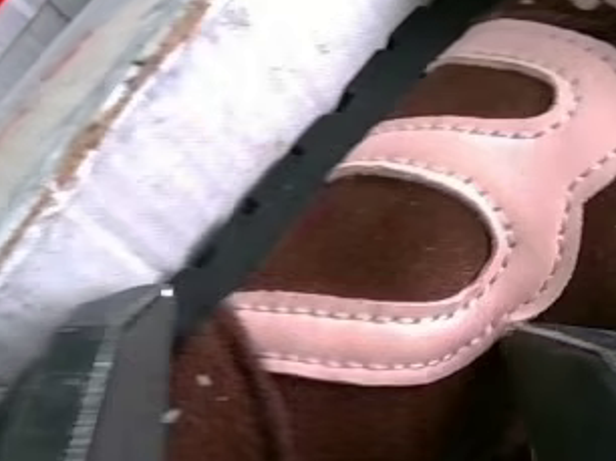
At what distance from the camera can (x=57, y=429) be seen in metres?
0.07

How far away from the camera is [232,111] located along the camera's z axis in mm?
113

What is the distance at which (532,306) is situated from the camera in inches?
4.40

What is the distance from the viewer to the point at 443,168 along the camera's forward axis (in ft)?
0.39

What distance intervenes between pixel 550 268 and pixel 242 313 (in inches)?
1.74

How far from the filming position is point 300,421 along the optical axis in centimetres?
9.7

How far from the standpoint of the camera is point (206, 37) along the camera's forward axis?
0.10 metres

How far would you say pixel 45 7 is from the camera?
0.669 ft

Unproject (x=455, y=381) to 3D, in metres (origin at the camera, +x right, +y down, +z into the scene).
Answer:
(0.019, 0.019, 0.099)

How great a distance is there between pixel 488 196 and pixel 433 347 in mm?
27

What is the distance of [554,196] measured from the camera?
0.12m

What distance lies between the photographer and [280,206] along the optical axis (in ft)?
0.37

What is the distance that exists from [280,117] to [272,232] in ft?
0.06

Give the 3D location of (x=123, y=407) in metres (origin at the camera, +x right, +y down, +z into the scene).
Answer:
(-0.018, 0.018, 0.078)

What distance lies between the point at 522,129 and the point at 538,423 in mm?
46

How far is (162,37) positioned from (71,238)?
0.03 m

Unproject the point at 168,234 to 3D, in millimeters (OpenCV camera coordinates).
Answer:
(-20, 1, 112)

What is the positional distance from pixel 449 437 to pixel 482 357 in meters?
0.01
